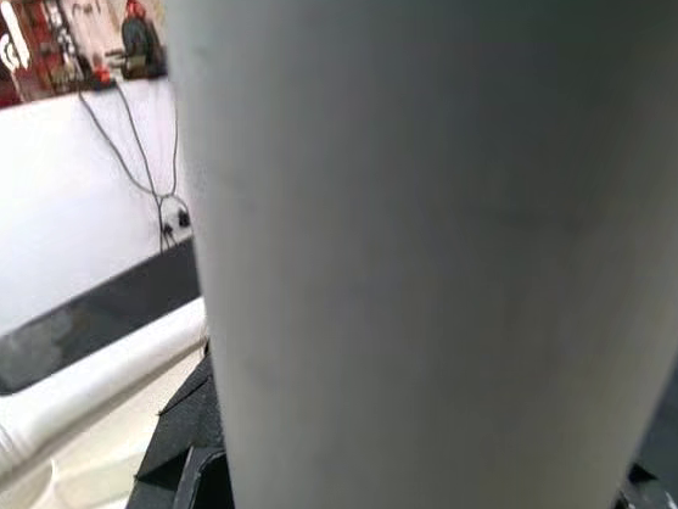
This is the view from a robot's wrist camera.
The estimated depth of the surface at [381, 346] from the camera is 5.1 cm.
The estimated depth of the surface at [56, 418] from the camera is 32.2 cm.
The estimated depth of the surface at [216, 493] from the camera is 6.8 cm.
